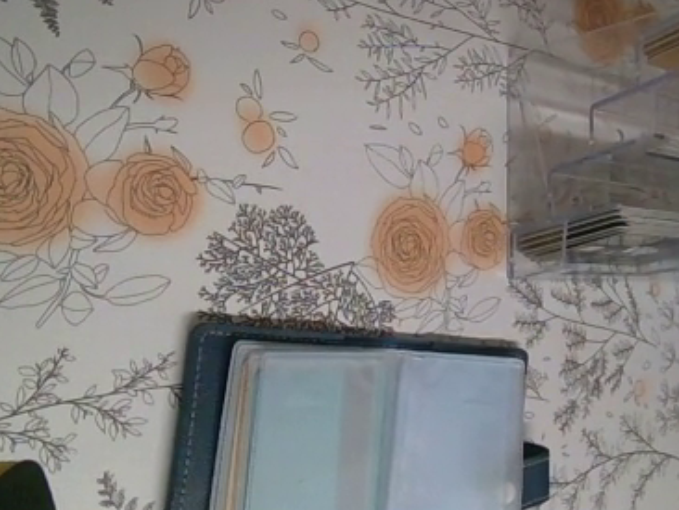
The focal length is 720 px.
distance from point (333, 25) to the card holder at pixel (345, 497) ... 17 cm.
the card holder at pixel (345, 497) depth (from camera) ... 26 cm.
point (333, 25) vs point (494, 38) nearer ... Point (333, 25).
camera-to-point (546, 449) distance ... 32 cm.
